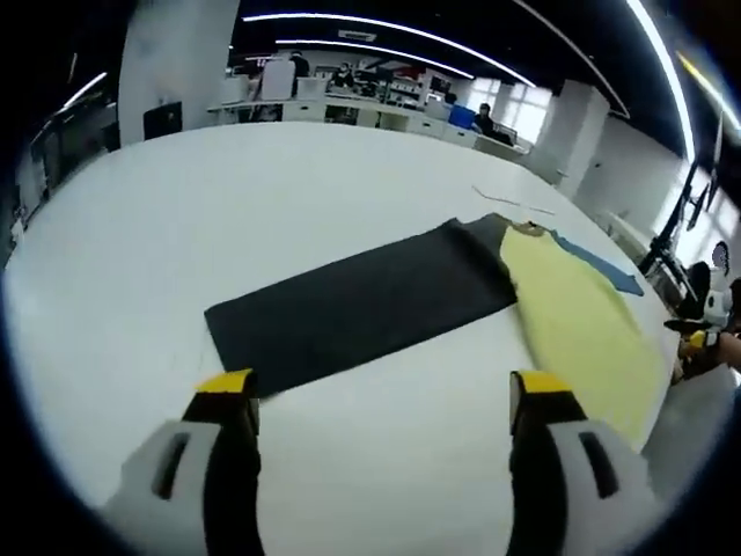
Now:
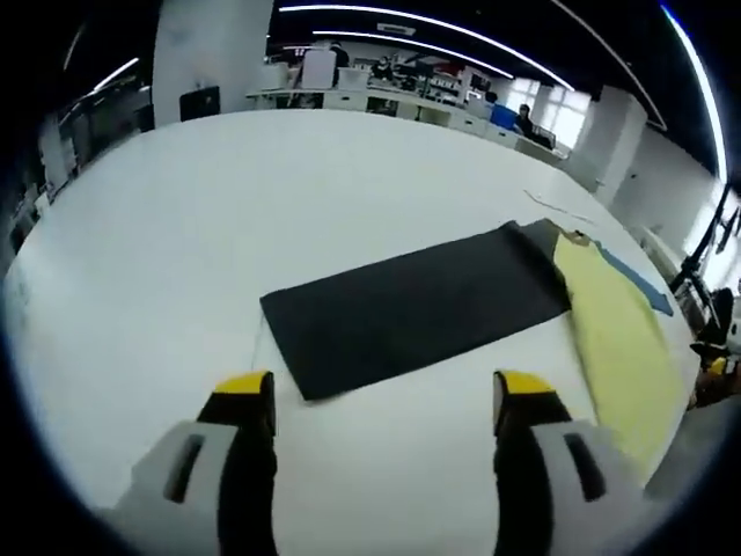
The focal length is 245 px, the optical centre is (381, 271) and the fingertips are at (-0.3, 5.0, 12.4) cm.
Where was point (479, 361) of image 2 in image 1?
[418, 358]
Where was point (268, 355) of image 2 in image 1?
[211, 365]
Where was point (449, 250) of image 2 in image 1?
[386, 253]
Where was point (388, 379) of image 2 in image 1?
[322, 378]
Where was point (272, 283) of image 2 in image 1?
[216, 297]
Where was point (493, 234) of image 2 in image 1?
[432, 234]
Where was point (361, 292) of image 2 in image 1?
[298, 299]
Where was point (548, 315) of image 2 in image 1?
[491, 309]
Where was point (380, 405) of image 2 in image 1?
[314, 403]
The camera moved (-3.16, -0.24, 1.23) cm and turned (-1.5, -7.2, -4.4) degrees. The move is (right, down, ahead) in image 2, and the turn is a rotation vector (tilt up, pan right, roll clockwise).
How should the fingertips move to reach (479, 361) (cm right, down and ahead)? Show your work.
Same point in image 1: (418, 358)
Lens distortion: too large to triangulate
Depth ~ 16.4 cm
Right of the camera ~ 7.3 cm
Down from the camera ~ 6.8 cm
From the fingertips = (right, down, depth) - fingertips = (7.3, 6.8, 16.4) - (-0.3, 5.0, 12.4) = (7.6, 1.8, 4.0) cm
Is that point where the fingertips would close? no
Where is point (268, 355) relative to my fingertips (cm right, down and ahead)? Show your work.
Same point in image 1: (211, 365)
Lens distortion: too large to triangulate
Depth ~ 14.2 cm
Right of the camera ~ -7.5 cm
Down from the camera ~ 5.5 cm
From the fingertips = (right, down, depth) - fingertips = (-7.5, 5.5, 14.2) - (-0.3, 5.0, 12.4) = (-7.2, 0.5, 1.8) cm
Is that point where the fingertips would close? no
